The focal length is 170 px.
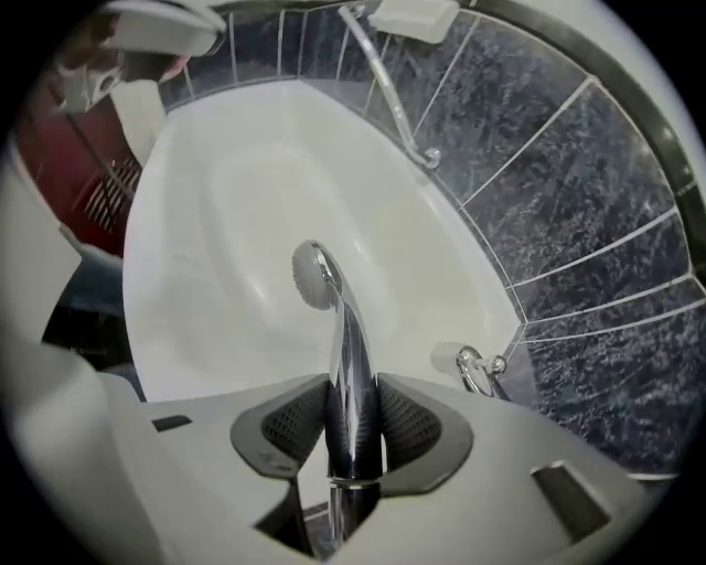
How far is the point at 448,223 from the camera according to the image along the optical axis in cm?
36.4

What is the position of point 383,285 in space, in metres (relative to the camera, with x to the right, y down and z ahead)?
(0.056, -0.001, 0.323)

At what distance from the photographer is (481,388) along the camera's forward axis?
133 mm

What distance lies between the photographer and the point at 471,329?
0.987ft

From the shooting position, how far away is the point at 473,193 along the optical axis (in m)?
0.308

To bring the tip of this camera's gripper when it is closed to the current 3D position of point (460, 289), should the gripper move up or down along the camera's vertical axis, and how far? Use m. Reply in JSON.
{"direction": "up", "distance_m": 0.045}

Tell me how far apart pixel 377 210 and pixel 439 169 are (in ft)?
0.675

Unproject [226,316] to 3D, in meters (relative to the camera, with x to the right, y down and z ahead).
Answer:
(-0.304, 0.072, 0.335)

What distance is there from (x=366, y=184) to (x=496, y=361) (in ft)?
1.403

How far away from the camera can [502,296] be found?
0.332 metres

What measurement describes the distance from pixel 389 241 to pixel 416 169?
0.258 metres

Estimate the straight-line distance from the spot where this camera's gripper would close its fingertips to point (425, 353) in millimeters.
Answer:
241

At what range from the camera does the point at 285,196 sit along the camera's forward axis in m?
0.376

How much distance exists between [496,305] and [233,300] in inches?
24.70

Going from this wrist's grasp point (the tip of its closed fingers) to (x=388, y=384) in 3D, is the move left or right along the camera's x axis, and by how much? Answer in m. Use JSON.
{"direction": "right", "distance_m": 0.025}

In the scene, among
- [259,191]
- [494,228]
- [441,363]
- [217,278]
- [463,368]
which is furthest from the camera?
[259,191]

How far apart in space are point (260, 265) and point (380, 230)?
28.2 centimetres

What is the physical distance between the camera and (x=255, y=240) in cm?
35.9

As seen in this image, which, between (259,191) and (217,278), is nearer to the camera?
(217,278)

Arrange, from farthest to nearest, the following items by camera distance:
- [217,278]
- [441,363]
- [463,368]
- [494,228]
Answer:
[217,278]
[494,228]
[441,363]
[463,368]

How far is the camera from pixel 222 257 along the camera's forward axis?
345 mm

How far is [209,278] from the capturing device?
0.336 m

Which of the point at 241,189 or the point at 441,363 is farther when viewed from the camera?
the point at 241,189

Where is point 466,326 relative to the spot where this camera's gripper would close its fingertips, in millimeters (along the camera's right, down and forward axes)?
(237, 30, 195)

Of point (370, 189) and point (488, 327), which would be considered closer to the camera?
point (488, 327)

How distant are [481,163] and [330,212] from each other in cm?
35.8

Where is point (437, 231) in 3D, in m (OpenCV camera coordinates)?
(0.193, -0.128, 0.356)
